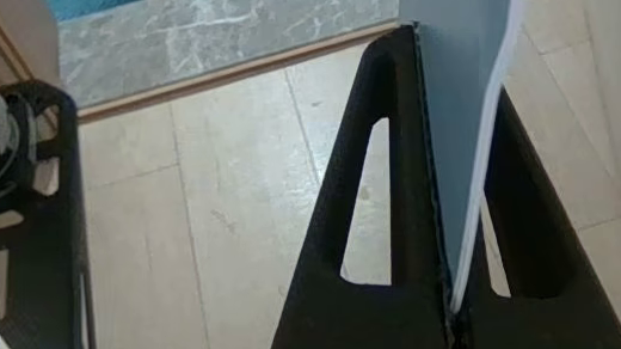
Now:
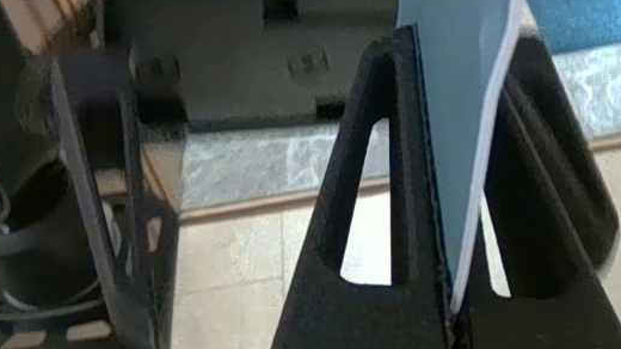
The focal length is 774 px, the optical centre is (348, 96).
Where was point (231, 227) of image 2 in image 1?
[119, 122]
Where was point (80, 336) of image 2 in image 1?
out of view
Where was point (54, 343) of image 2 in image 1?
out of view
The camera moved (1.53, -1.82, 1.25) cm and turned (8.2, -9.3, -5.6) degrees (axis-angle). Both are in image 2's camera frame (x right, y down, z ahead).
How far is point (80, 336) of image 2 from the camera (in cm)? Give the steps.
Same point in image 1: out of view, so can't triangulate
Depth ≈ 50.5 cm
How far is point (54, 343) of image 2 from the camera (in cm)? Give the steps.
Same point in image 1: out of view, so can't triangulate
Depth ≈ 50.3 cm
